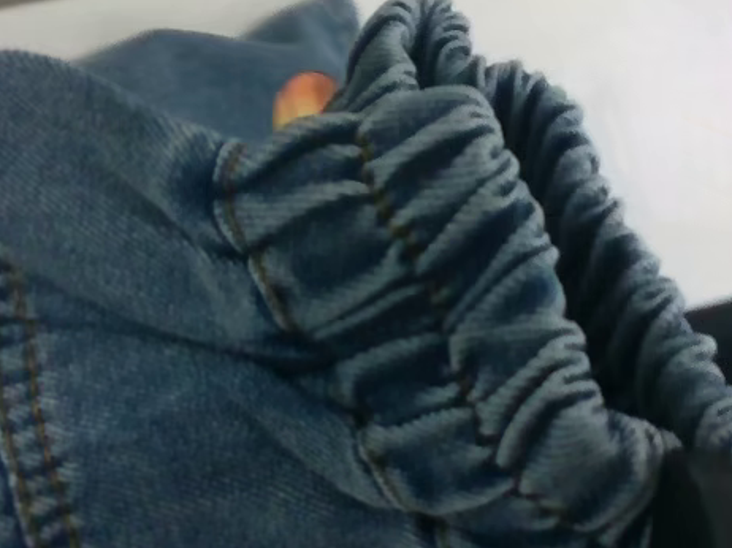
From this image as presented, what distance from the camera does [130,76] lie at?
323 mm

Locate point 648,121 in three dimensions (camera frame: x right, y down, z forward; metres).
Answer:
(0.156, -0.085, 0.539)

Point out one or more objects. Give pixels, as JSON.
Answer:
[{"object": "ruffled waistband", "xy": [487, 325]}]

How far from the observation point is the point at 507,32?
0.47 metres

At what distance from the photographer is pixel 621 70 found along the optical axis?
1.743 ft

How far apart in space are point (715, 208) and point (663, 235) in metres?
0.06

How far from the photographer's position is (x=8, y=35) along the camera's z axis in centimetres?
30.4

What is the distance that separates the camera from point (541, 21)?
0.49m

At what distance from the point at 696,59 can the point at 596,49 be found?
0.10 metres

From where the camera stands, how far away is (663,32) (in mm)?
568

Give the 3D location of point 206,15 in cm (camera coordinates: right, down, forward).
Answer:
(-5.7, -9.3, 35.5)

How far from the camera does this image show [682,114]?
56.5cm

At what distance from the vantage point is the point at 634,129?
0.53m
